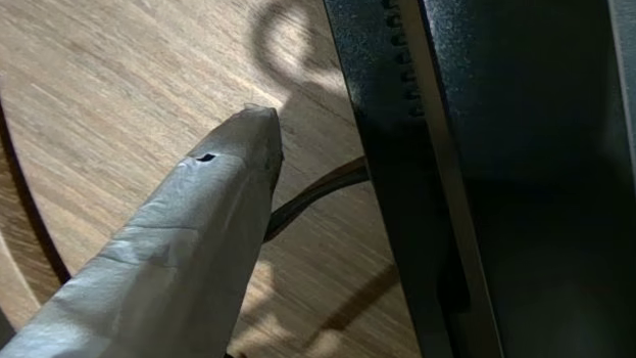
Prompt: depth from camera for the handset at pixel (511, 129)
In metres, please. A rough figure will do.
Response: 0.12 meters

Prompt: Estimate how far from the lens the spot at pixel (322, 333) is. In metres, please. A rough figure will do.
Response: 0.21 meters

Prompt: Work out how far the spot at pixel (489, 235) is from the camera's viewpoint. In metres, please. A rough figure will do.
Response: 0.13 meters

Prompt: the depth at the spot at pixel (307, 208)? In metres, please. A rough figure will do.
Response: 0.20 meters

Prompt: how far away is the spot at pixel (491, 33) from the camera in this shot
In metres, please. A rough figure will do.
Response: 0.12 meters

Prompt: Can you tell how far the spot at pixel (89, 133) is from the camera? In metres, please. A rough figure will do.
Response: 0.21 meters

